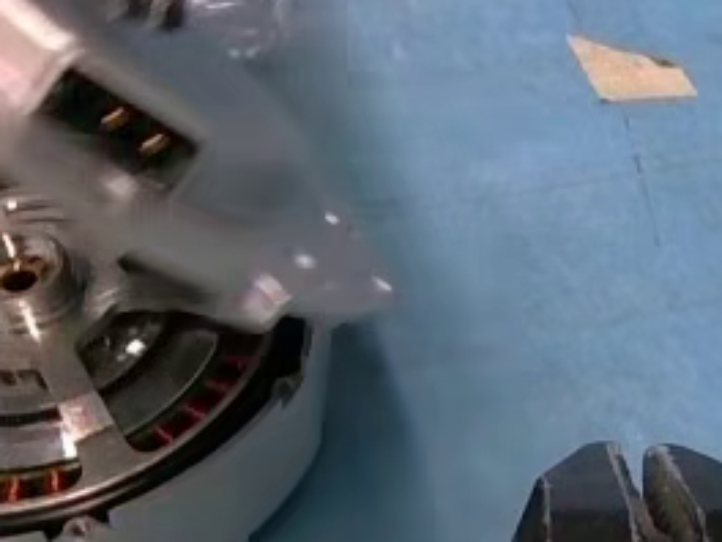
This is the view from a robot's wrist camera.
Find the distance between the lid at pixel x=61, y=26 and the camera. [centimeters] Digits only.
11.7
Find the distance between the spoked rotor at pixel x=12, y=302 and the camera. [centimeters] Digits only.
16.6
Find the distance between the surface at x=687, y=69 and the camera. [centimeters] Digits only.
26.2
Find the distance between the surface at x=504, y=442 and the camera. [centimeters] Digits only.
18.8
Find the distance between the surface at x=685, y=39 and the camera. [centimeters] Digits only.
27.1
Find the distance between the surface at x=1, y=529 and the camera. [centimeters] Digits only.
15.0
